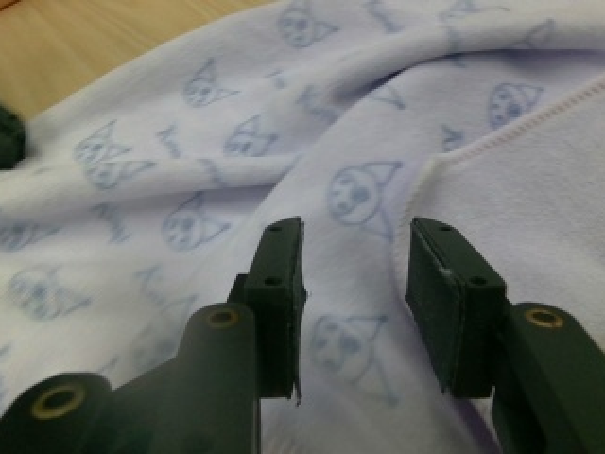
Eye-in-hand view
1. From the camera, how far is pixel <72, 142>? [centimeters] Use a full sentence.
Measured from the camera, pixel <72, 142> is 20.6 centimeters away.
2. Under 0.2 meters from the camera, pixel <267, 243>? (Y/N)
Y
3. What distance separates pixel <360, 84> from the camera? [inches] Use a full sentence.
Seen from the camera, pixel <360, 84> lies at a depth of 6.8 inches.
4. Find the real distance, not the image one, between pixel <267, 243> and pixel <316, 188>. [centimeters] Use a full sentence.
The vector from pixel <267, 243> to pixel <316, 188> has a length of 5.7 centimeters.
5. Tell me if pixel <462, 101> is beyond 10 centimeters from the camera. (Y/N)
Y
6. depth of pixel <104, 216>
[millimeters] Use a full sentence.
The camera is separated from pixel <104, 216> by 175 millimeters.
